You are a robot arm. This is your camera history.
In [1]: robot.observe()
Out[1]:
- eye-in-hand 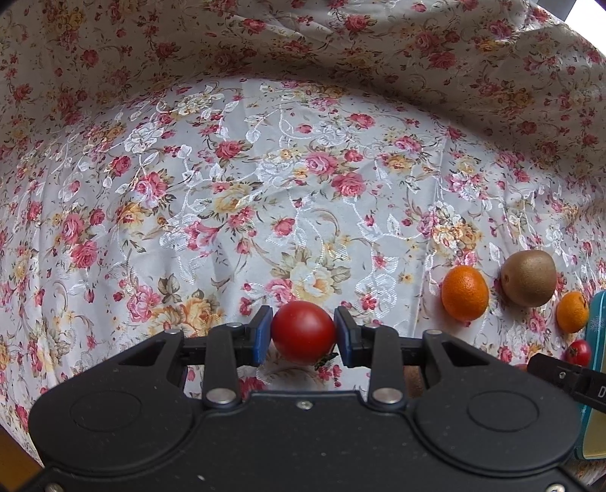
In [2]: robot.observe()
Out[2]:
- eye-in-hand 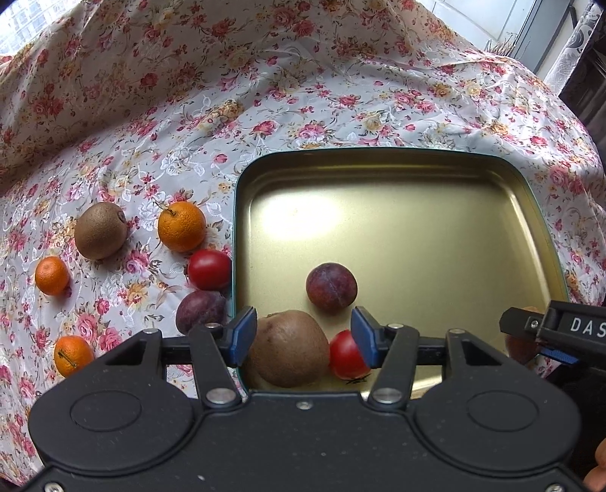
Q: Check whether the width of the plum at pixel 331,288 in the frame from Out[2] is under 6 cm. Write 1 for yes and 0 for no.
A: 1
